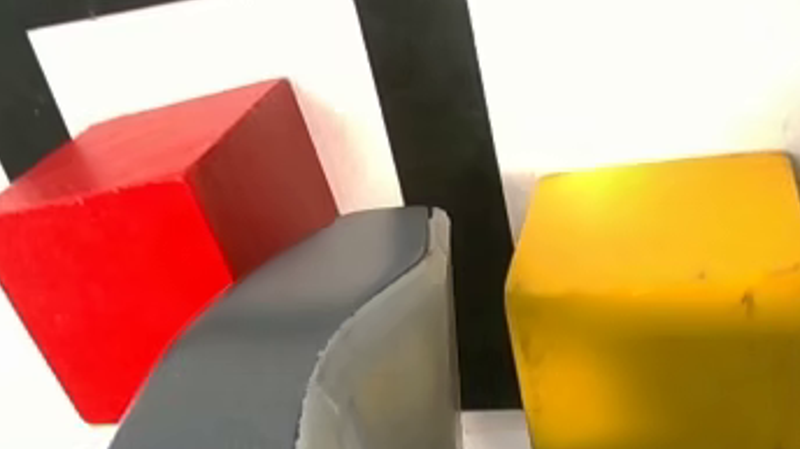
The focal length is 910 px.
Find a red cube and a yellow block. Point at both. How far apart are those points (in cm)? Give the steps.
Red cube: at (117, 238), depth ≈ 12.8 cm
Yellow block: at (661, 278), depth ≈ 11.7 cm
Offset across the image ≈ 7.4 cm
Depth offset = 12.8 - 11.7 = 1.1 cm
Distance = √(offset across the image² + depth offset²) = √(7.4² + 1.1²) = 7.5 cm
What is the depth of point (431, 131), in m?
0.155
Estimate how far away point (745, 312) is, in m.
0.115
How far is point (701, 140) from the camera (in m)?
0.146
